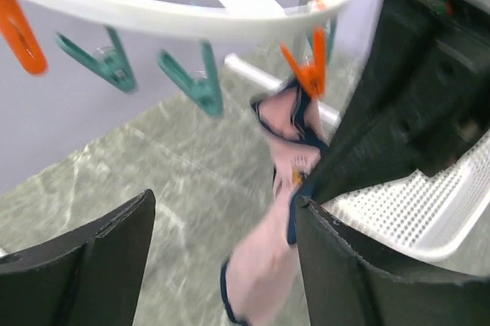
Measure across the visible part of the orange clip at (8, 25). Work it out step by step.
True span ~ 1.6 cm
Endpoints: (0, 31), (24, 15)
Span in pixels = sqrt((24 - 0)**2 + (31 - 15)**2) = 29 px
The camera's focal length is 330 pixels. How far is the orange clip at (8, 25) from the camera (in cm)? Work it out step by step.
Depth = focal length * true span / span in pixels = 330 * 1.6 / 29 = 18.2 cm
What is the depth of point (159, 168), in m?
0.62
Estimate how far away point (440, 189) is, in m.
0.62
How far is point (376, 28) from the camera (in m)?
0.15
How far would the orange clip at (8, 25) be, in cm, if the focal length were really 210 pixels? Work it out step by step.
Depth = focal length * true span / span in pixels = 210 * 1.6 / 29 = 11.6 cm
